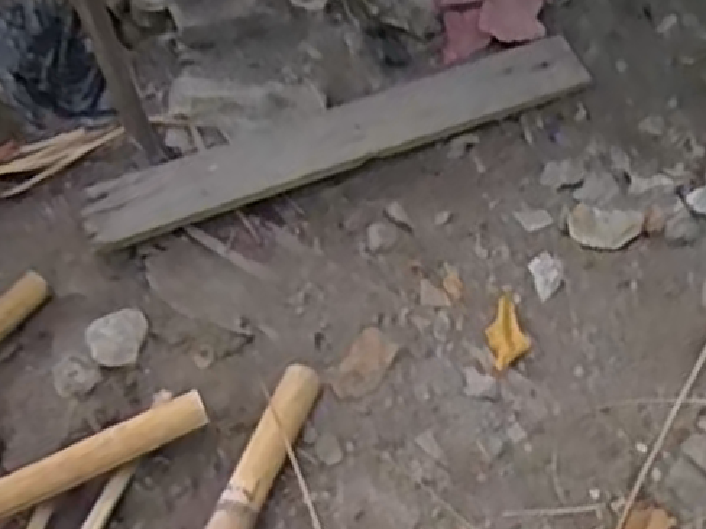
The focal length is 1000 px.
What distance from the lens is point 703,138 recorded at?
1.09 m

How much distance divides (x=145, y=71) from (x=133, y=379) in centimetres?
47.5

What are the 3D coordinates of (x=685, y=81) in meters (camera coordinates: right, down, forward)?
(0.379, -0.209, 1.139)

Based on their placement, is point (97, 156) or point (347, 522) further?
point (97, 156)

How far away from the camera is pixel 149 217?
1.11 m

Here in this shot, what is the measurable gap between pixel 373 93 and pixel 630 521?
579mm

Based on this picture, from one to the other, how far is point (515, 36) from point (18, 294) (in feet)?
2.16

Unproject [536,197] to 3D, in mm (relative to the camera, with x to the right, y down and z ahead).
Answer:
(202, -74, 1099)

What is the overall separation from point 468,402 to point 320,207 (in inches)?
11.65

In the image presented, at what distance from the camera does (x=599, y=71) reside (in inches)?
46.02

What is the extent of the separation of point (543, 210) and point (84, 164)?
1.815 feet

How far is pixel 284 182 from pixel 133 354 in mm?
261

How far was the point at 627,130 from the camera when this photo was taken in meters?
1.11

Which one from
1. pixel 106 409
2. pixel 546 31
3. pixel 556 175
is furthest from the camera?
pixel 546 31

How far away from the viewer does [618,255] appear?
103.8cm

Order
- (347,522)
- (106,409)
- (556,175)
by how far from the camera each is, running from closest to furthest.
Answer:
(347,522), (106,409), (556,175)

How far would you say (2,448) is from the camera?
100.3 cm

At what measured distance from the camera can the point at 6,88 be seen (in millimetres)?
1308

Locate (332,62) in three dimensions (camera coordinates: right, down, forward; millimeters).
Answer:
(-26, -250, 1234)

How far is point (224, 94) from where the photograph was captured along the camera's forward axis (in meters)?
1.17

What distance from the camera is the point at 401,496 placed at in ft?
2.98

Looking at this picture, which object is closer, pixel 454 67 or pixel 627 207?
pixel 627 207

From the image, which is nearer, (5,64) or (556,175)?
(556,175)
